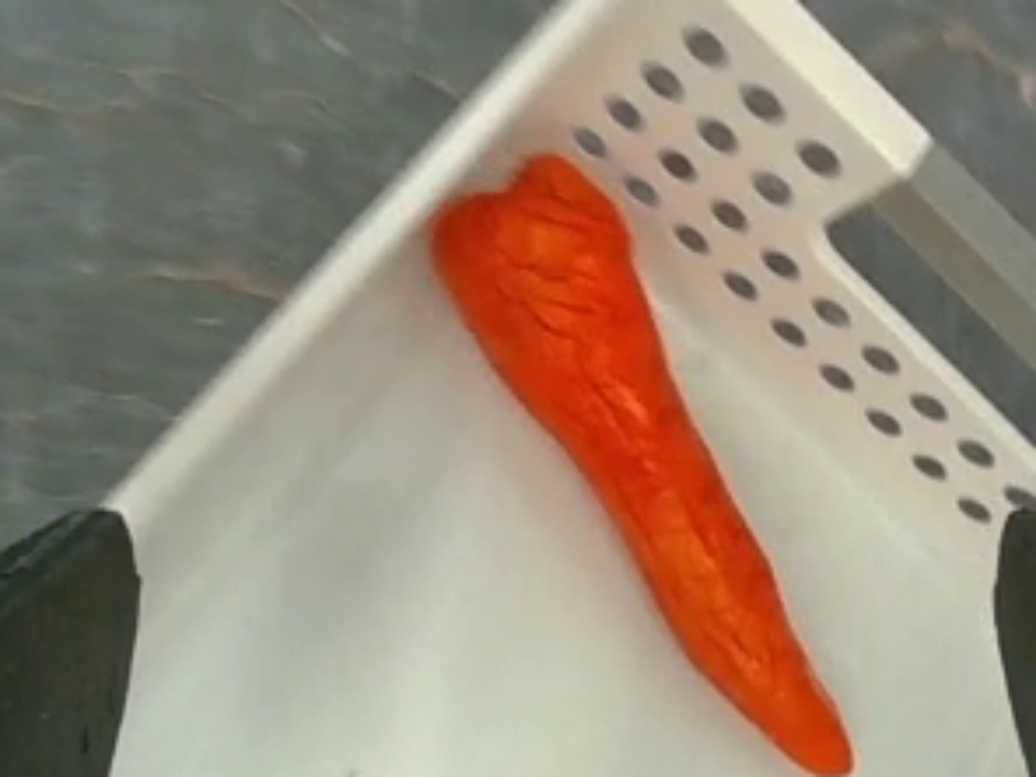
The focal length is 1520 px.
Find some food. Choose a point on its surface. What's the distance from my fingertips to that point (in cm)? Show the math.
Where the fingertips would meet: pixel (564, 536), depth ≈ 15.0 cm
Food: pixel (530, 239), depth ≈ 29.4 cm
Ahead = object depth - fingertip depth = 29.4 - 15.0 = 14.4 cm
Right of the fingertips ≈ -0.8 cm
Down from the fingertips ≈ -4.1 cm
Distance = √(ahead² + right² + down²) = √(14.4² + (-0.8)² + (-4.1)²) = 15.0 cm
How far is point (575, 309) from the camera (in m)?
0.29
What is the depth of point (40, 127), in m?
0.29
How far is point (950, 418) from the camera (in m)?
0.31
